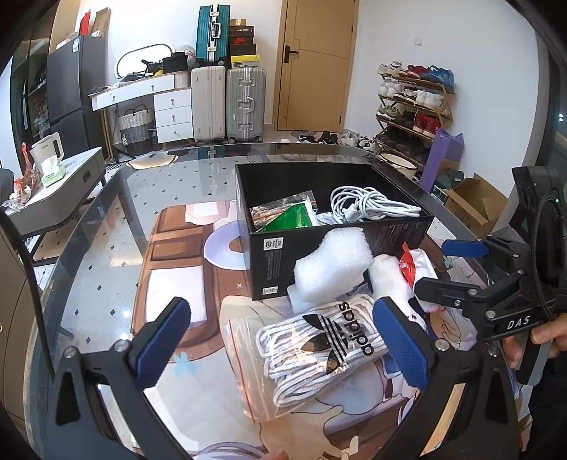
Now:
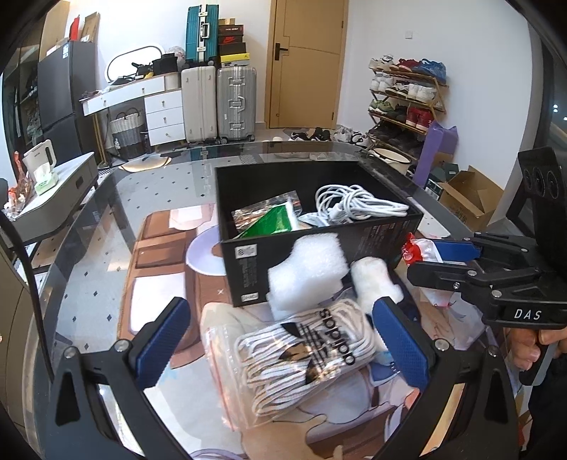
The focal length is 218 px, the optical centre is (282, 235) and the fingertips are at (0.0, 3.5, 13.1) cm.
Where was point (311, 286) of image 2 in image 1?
[338, 277]
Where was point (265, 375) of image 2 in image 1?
[287, 366]
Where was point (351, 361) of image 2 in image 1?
[369, 352]
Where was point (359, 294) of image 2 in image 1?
[374, 289]
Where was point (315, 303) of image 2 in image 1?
[336, 296]
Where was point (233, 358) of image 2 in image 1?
[254, 350]
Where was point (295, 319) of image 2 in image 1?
[316, 311]
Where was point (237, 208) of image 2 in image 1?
[255, 205]
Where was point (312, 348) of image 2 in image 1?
[332, 339]
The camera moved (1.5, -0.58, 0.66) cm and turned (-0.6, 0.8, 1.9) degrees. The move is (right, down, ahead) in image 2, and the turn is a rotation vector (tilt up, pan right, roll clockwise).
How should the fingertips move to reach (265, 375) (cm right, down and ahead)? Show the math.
Match in image 1: (287, 366)
Lens distortion: too large to triangulate
Depth by eye ≈ 11.6 cm
Right of the camera ≈ -1.1 cm
Down from the camera ≈ 8.8 cm
From the fingertips = (right, down, depth) − fingertips = (-1.1, 8.8, 11.6) − (0.0, 3.5, 13.1) = (-1.1, 5.3, -1.5) cm
Is that point where the fingertips would close? no
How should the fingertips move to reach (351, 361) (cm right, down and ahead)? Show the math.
Match in image 1: (369, 352)
Lens distortion: too large to triangulate
Depth by eye ≈ 11.9 cm
Right of the camera ≈ 4.4 cm
Down from the camera ≈ 8.2 cm
From the fingertips = (right, down, depth) − fingertips = (4.4, 8.2, 11.9) − (0.0, 3.5, 13.1) = (4.4, 4.7, -1.2) cm
Is that point where the fingertips would close? no
